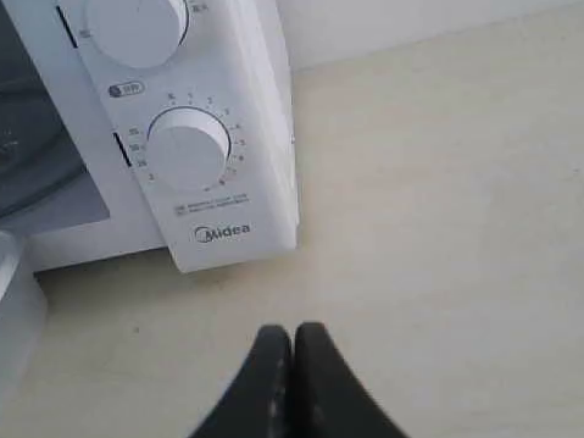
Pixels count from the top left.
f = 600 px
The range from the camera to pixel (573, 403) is 29 centimetres.
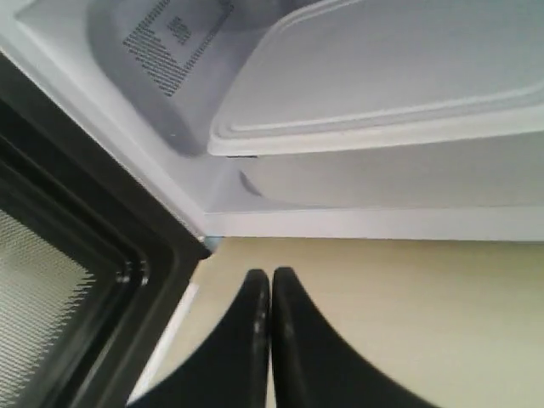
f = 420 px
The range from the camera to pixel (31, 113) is 23 centimetres.
